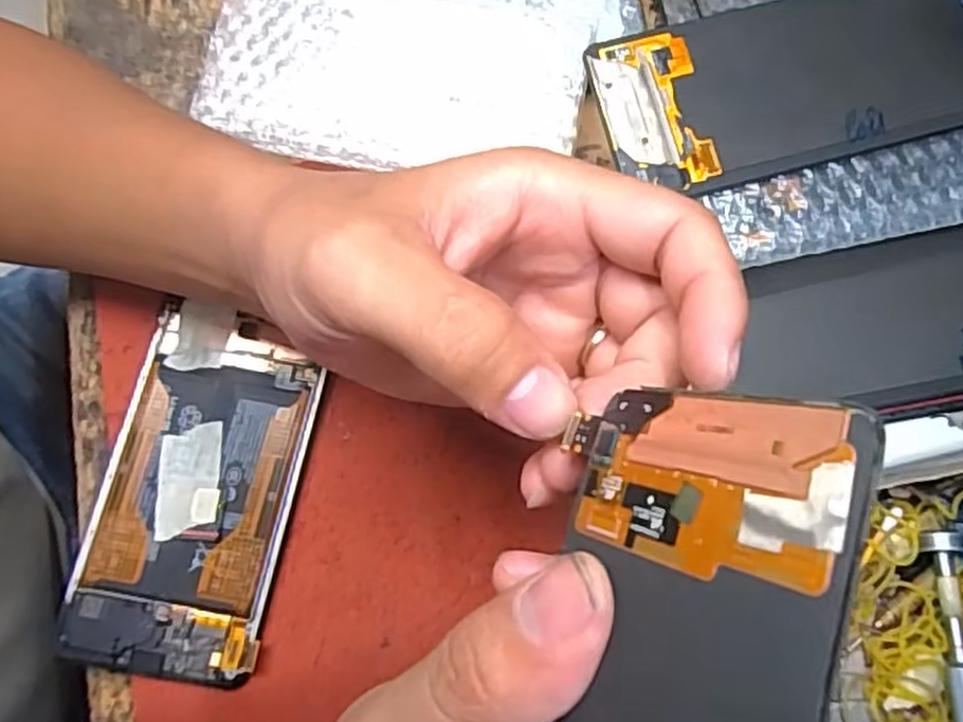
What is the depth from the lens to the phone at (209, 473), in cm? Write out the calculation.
Edges: (239, 314), (147, 678)
Actual span across the line of sight ≈ 14.8 cm
Span in pixels = √((239 − 147)² + (678 − 314)²) = 375 px
Focal length ≈ 770 px
Depth = focal length × actual span ÷ span in pixels = 770 × 14.8 ÷ 375 = 30.4 cm
